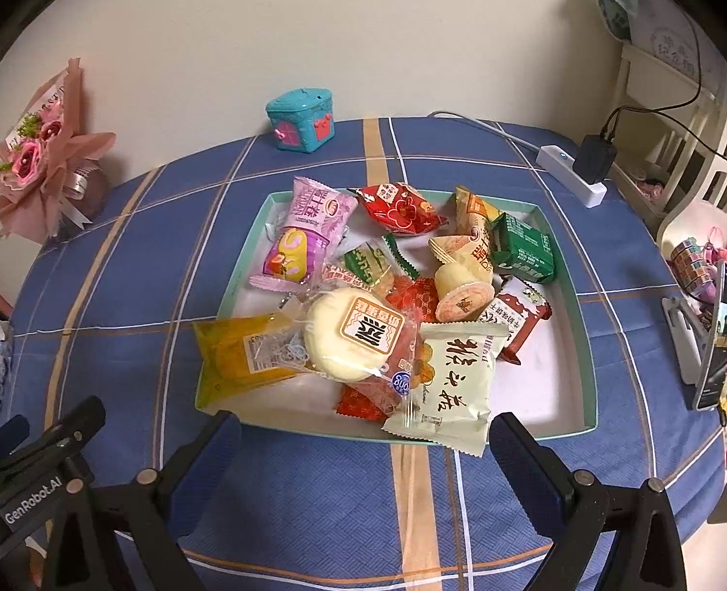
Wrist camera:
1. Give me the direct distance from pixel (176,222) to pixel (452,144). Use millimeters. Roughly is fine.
Pixel (176,222) and pixel (452,144) are 416mm apart.
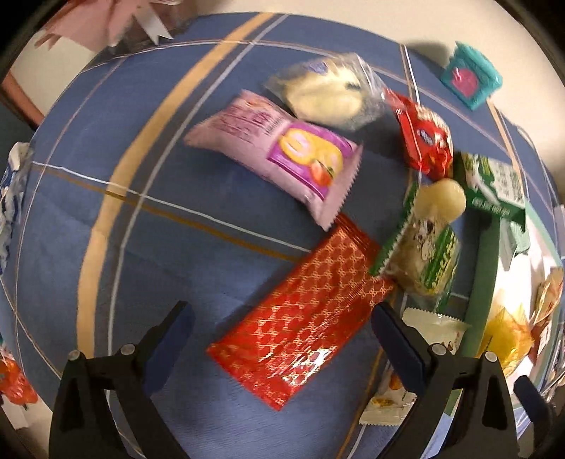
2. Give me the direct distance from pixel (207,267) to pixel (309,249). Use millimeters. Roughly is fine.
Pixel (207,267) and pixel (309,249) are 64mm apart.
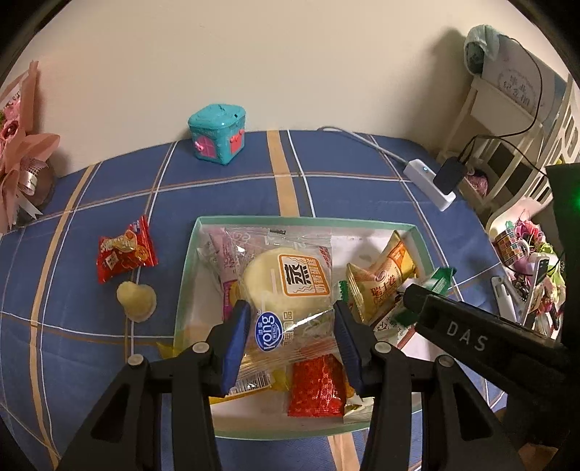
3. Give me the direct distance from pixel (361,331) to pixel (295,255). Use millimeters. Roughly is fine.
Pixel (361,331) and pixel (295,255) are 60mm apart.
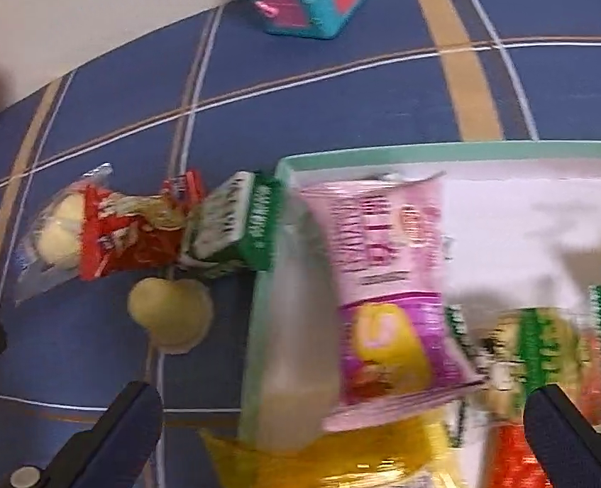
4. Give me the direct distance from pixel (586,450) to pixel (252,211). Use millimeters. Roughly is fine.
Pixel (586,450) and pixel (252,211) are 171mm apart.
